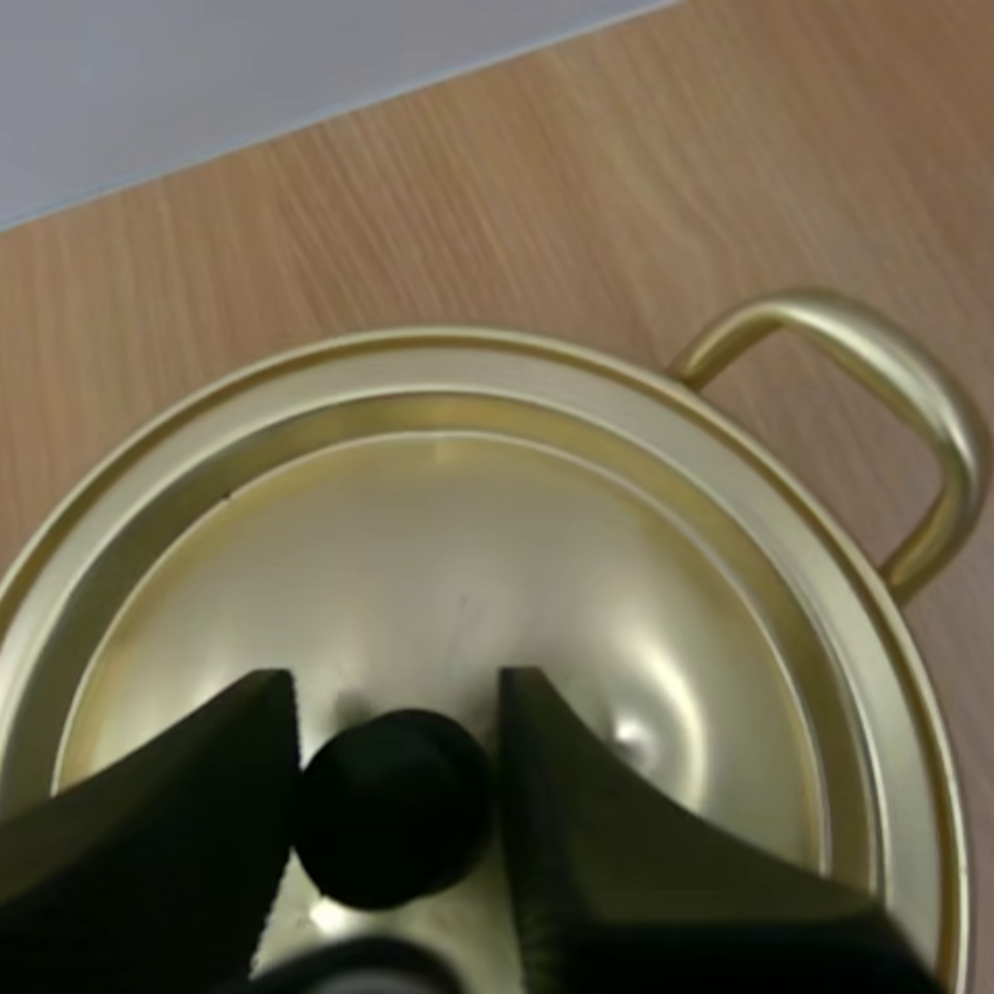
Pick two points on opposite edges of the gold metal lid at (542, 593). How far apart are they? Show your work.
Actual span ≈ 15.2 cm
Edge pixels: (43, 526), (911, 644)
Span in the image = √((911 - 43)² + (644 - 526)²) = 876 px
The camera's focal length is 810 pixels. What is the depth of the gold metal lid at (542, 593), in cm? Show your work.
Distance = focal length · actual span / span in the image = 810 · 15.2 / 876 = 14.1 cm
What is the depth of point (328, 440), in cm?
15.1
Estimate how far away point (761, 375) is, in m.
0.216
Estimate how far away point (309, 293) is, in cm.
23.8
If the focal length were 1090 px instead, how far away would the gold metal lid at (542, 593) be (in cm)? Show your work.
Distance = focal length · actual span / span in the image = 1090 · 15.2 / 876 = 18.9 cm
